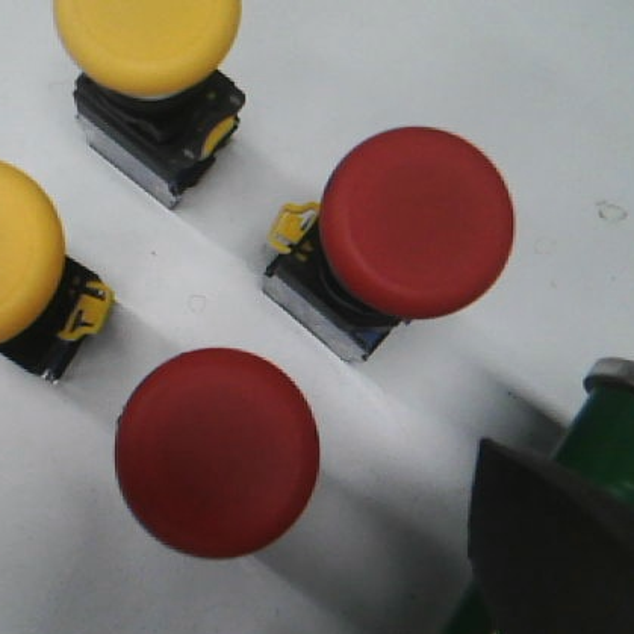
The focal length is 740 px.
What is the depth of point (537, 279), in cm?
22.3
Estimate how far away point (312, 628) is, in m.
0.20
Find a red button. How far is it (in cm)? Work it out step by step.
Position in the image: (215, 430)
Edges: (217, 348), (217, 556)
Span in pixels = 556 - 348 = 208 px
Real span ≈ 3.8 cm
Distance = focal length · real span / span in pixels = 740 · 3.8 / 208 = 13.5 cm
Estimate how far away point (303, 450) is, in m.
0.14
